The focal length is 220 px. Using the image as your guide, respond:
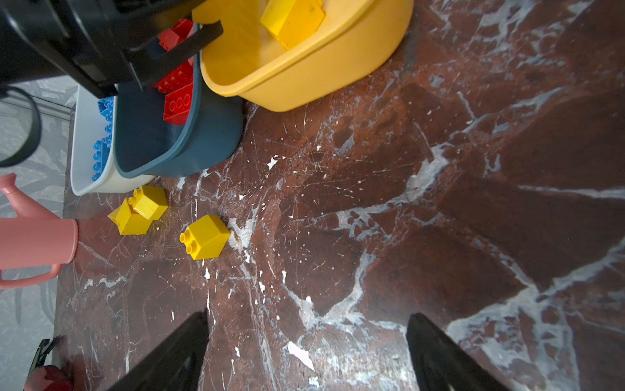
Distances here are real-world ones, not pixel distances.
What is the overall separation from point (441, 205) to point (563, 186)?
0.054 m

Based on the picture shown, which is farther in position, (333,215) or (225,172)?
(225,172)

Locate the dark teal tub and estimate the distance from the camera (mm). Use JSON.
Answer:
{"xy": [189, 146], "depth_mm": 190}

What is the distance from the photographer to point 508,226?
12.2 cm

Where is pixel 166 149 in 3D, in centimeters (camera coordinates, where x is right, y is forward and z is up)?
(-18.8, 29.8, 6.0)

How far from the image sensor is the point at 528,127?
12.1 cm

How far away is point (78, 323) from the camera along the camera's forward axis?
444 mm

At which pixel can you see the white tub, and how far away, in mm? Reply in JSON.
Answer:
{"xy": [81, 162], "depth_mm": 349}

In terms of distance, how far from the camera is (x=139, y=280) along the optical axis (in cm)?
32.9

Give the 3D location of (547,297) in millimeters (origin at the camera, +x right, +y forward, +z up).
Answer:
(123, 111, -47)

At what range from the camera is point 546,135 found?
0.385ft

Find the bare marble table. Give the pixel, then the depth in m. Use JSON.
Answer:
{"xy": [439, 203], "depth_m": 0.140}

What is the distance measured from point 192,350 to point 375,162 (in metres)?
0.147

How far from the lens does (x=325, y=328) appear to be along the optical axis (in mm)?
171

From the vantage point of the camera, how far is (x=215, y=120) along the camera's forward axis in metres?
0.193

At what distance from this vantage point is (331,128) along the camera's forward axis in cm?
18.5

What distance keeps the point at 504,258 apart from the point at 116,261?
50.9 cm

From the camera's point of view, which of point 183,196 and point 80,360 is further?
point 80,360

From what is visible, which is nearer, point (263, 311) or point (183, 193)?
point (263, 311)

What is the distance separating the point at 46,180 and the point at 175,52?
78.4 centimetres
